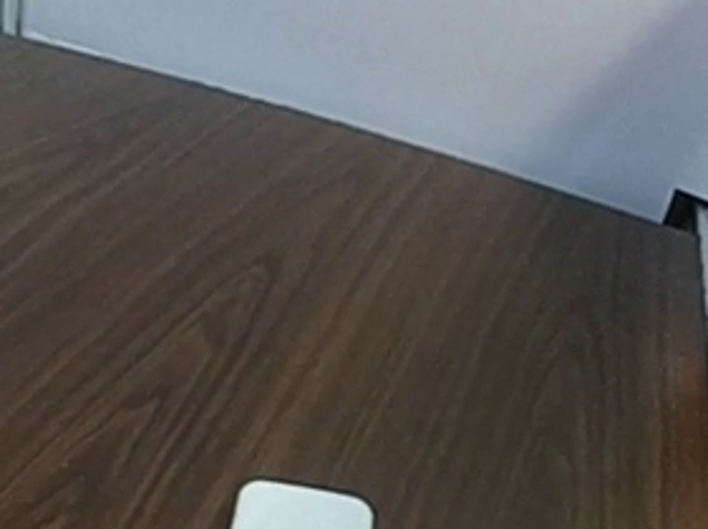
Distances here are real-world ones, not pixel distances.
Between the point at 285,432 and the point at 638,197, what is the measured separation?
18.23 inches

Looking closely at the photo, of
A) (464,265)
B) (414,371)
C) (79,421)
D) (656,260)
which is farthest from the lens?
(656,260)

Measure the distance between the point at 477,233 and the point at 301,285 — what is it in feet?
0.51

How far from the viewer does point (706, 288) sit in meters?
0.58

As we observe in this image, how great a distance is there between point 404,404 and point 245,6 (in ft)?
1.60

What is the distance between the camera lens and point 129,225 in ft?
1.69

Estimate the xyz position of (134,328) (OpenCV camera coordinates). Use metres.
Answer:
(-0.113, 0.033, 0.428)

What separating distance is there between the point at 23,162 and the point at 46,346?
0.695 ft

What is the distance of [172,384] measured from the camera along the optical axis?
0.40 m

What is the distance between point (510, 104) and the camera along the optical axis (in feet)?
2.39

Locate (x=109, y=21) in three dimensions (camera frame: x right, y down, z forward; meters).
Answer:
(-0.251, -0.247, 0.821)

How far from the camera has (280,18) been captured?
2.503 ft

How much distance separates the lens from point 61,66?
73.7 centimetres

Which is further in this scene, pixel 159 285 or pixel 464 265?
pixel 464 265

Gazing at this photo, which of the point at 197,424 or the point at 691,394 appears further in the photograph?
the point at 691,394

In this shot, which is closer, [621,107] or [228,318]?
[228,318]

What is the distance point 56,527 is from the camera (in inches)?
12.17

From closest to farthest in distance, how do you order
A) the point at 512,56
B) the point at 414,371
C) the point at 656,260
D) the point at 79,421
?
the point at 79,421 → the point at 414,371 → the point at 656,260 → the point at 512,56

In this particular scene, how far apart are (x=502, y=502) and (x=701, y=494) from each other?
4.34 inches

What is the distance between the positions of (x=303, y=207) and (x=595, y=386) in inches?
9.27

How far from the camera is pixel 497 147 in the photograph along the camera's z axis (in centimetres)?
74.7

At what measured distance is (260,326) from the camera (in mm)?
452

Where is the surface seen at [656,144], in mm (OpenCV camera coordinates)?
(261, -105, 699)
